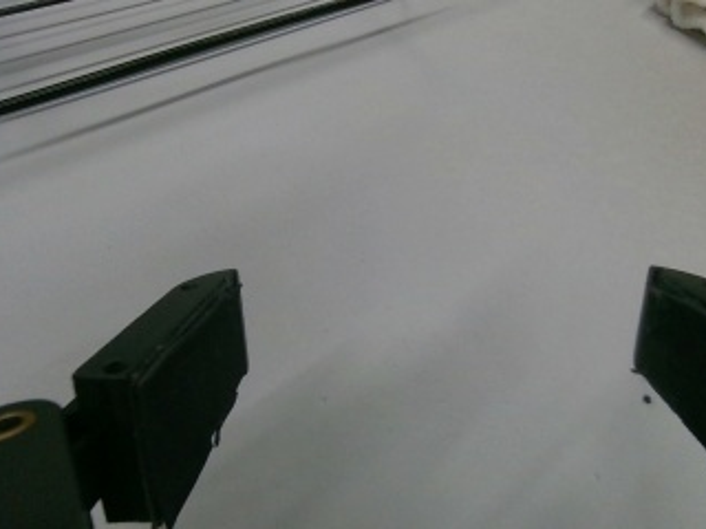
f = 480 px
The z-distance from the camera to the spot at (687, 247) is 0.16 m.
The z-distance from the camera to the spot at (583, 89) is 0.21 m.
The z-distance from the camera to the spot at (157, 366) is 0.07 m.
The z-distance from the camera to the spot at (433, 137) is 0.19 m.
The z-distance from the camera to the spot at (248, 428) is 0.12 m.
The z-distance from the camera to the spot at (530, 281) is 0.15 m.
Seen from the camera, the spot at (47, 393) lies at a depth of 0.13 m.
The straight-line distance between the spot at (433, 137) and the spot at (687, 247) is 0.10 m.
